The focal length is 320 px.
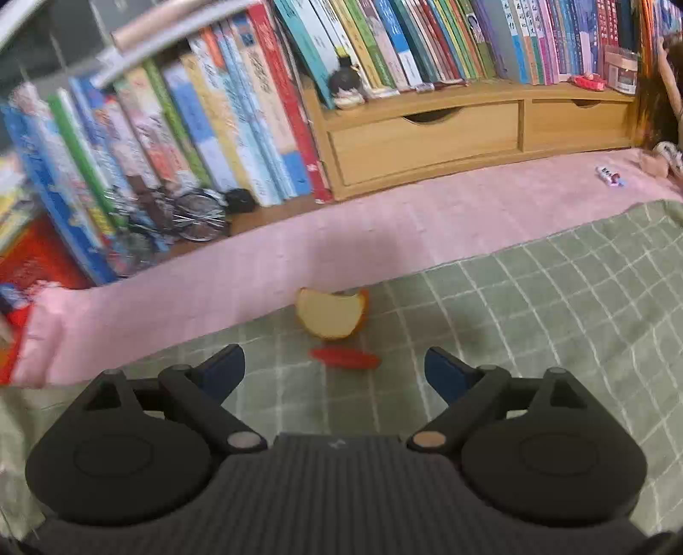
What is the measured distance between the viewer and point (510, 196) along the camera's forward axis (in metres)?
0.275

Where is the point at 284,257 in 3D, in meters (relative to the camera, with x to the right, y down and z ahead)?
(-0.050, -0.012, 0.292)

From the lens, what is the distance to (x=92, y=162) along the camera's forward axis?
27.2 cm

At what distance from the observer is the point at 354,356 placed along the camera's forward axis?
197 mm

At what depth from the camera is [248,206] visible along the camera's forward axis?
14.84 inches

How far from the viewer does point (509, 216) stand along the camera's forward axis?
255 millimetres

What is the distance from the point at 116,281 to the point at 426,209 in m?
0.395

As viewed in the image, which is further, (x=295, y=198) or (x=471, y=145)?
(x=295, y=198)

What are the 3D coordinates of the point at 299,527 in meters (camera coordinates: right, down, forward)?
(-0.006, 0.038, 0.034)

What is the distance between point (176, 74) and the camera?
26.3 centimetres

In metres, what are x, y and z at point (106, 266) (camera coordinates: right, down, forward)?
(-0.310, -0.005, 0.338)

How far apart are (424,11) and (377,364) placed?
0.377 meters

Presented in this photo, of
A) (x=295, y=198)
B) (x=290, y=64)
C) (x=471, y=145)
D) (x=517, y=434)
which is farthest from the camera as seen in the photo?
(x=295, y=198)

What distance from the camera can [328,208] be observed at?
33.5 centimetres

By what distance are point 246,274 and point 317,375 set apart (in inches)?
5.27

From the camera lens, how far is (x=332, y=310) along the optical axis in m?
0.215

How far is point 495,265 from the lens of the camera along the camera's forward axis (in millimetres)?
220

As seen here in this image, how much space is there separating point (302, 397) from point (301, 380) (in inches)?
0.50

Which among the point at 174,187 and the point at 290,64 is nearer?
the point at 290,64

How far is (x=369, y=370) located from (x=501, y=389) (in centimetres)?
12.5

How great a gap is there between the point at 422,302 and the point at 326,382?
8.6 centimetres

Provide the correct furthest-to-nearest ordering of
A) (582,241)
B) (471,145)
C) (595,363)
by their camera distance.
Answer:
(471,145), (582,241), (595,363)

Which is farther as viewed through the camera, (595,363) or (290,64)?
(290,64)
